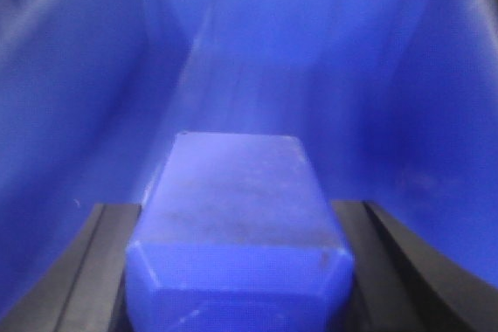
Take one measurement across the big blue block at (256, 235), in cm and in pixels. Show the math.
Actual size ~ 3.8 cm
Endpoints: (133, 235), (340, 235)
Apparent size = 340 - 133 = 207 px
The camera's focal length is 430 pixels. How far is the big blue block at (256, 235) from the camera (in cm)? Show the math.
Distance = focal length * actual size / apparent size = 430 * 3.8 / 207 = 7.9 cm
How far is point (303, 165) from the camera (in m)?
0.106
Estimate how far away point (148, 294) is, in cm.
7.4
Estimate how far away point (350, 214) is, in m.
0.101
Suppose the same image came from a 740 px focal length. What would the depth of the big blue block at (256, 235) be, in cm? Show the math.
Distance = focal length * actual size / apparent size = 740 * 3.8 / 207 = 13.6 cm
